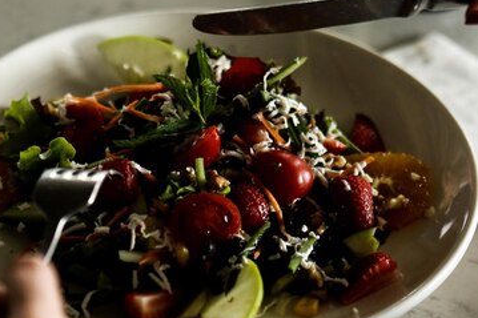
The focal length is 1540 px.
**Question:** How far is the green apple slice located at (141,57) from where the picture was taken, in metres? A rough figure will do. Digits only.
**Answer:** 0.80

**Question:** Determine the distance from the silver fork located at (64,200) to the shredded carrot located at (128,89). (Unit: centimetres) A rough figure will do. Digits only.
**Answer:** 12

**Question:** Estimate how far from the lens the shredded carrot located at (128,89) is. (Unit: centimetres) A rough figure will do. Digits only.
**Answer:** 77

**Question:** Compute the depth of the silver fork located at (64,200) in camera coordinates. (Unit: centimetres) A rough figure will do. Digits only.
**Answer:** 67

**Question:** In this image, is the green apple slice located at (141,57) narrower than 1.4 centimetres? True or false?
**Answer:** false

